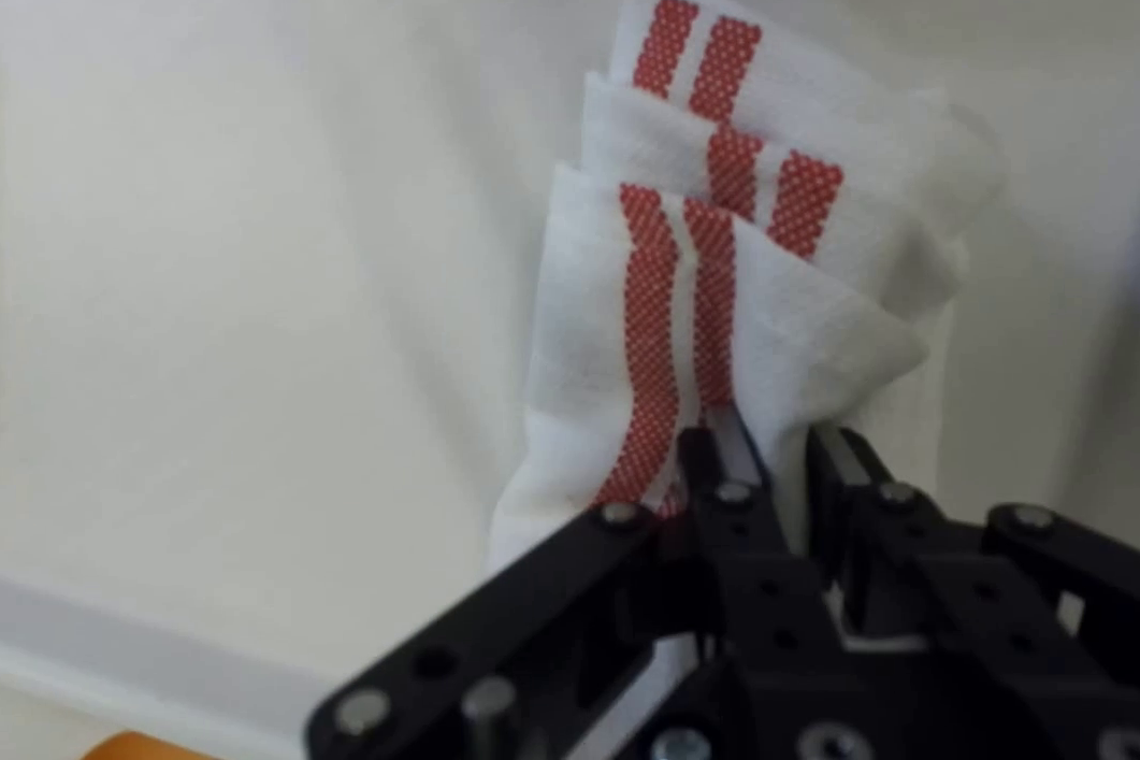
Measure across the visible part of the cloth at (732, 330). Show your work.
Physical span ≈ 7.3 cm
Opposite edges: (540, 259), (883, 386)
Span in pixels = sqrt((883 - 540)^2 + (386 - 259)^2) = 366 px
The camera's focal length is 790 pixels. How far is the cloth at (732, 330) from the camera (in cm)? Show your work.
Distance from the camera = focal length * physical span / span in pixels = 790 * 7.3 / 366 = 15.8 cm
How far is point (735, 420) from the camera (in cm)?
15.9
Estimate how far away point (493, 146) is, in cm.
19.5
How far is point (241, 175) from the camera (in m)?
0.210
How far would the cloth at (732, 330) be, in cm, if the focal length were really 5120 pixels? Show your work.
Distance from the camera = focal length * physical span / span in pixels = 5120 * 7.3 / 366 = 102.1 cm
